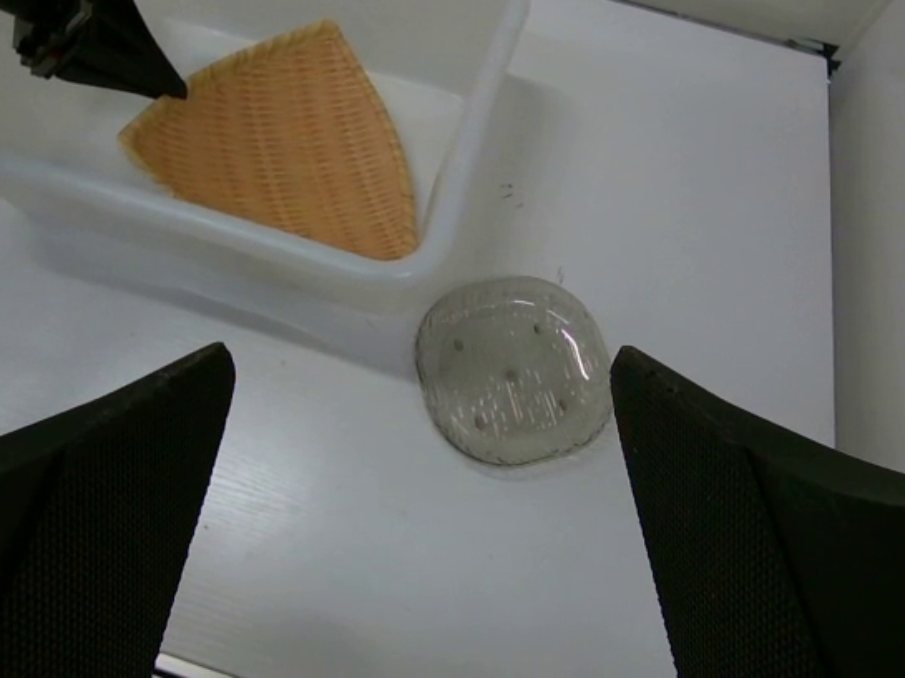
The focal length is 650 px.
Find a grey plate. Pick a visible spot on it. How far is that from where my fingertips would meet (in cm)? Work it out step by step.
Where the fingertips would meet: pixel (420, 358), depth ≈ 14.9 cm
Grey plate: pixel (513, 366), depth ≈ 49.8 cm
Ahead = object depth - fingertip depth = 49.8 - 14.9 = 34.9 cm
Right of the fingertips ≈ 5.7 cm
Down from the fingertips ≈ 5.1 cm
Distance = √(ahead² + right² + down²) = √(34.9² + 5.7² + 5.1²) = 35.7 cm
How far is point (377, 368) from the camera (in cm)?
49.0
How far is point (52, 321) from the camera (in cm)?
48.5
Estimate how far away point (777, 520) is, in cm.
7.4
